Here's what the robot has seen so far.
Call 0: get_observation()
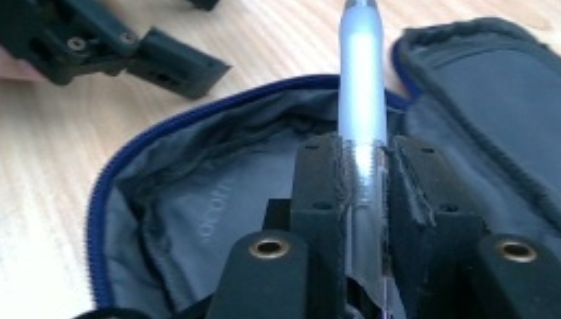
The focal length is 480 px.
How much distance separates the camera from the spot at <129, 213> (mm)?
approx. 165 millimeters
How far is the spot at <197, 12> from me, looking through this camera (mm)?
approx. 269 millimeters
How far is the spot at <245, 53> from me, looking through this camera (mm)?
approx. 250 millimeters
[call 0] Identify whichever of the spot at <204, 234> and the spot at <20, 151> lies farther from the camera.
the spot at <20, 151>
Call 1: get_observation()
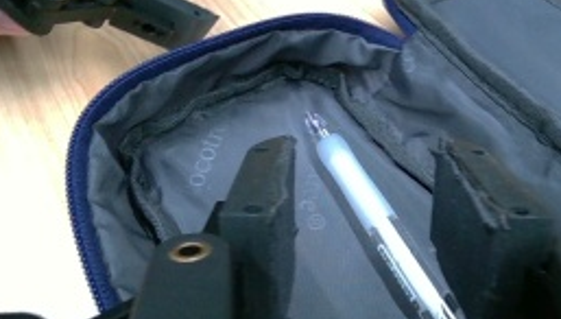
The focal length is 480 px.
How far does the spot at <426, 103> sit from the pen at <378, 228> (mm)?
approx. 52 millimeters
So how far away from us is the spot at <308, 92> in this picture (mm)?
approx. 197 millimeters
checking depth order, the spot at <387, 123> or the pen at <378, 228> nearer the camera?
the pen at <378, 228>
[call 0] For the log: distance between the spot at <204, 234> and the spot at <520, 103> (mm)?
approx. 140 millimeters
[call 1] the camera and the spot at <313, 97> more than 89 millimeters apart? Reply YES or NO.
YES
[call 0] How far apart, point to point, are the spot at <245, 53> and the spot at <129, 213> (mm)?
approx. 117 millimeters
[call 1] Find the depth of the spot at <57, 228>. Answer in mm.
approx. 182 millimeters
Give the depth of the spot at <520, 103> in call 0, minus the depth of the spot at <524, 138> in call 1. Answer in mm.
44 millimeters
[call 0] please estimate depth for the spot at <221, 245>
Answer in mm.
approx. 176 millimeters
